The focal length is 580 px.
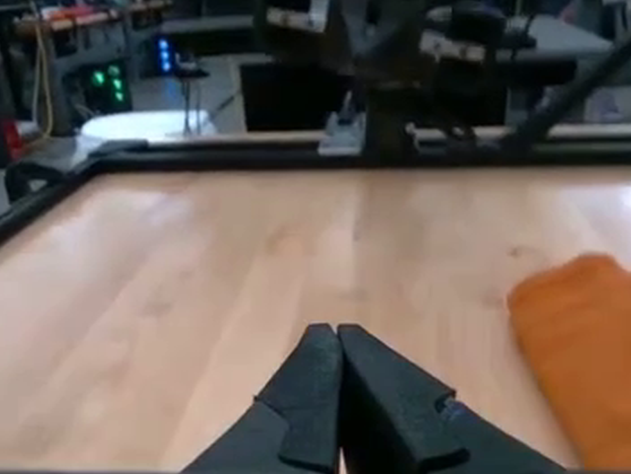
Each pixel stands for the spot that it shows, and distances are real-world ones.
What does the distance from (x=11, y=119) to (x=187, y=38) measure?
117.31 inches

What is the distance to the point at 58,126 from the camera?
3.71 meters

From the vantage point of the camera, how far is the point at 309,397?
7.6 cm

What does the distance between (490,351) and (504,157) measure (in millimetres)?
370

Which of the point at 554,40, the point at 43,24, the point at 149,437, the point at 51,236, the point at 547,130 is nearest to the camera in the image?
the point at 149,437

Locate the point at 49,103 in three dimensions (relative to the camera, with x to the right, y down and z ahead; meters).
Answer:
(-1.706, -0.854, 3.654)

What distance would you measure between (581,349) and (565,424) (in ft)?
0.13

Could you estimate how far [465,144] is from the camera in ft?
2.21

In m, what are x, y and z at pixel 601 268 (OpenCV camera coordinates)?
(0.169, 0.019, 0.351)

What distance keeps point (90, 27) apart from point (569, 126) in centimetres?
398.8

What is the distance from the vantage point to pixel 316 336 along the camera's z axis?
10.1 centimetres

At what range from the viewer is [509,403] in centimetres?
30.7

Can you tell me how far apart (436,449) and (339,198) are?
1.762 ft

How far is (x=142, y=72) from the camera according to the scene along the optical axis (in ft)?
14.56

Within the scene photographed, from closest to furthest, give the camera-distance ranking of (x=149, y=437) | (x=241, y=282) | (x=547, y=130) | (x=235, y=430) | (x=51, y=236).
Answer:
(x=235, y=430), (x=149, y=437), (x=241, y=282), (x=51, y=236), (x=547, y=130)

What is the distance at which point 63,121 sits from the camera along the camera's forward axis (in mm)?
3747

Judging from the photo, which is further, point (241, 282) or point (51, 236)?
point (51, 236)

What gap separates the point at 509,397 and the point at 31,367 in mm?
285

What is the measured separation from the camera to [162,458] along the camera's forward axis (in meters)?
0.28

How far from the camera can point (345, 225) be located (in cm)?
53.2

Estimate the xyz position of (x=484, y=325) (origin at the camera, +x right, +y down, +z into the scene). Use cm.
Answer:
(10.7, 5.7, 37.4)

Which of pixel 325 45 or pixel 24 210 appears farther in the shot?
pixel 24 210

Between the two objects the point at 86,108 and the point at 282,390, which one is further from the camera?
the point at 86,108
